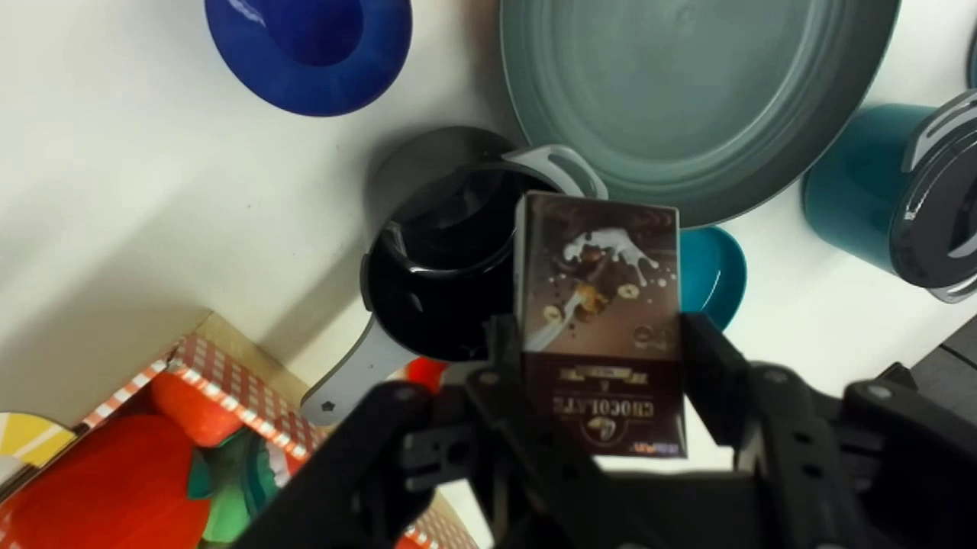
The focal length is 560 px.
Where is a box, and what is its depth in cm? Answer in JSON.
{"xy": [595, 245], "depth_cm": 15.4}
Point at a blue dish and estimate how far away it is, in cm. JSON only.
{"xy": [314, 52], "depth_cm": 29.6}
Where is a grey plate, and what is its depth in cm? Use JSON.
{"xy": [700, 92], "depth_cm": 36.4}
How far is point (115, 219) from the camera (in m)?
0.300
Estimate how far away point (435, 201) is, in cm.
34.6
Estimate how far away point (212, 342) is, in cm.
28.8
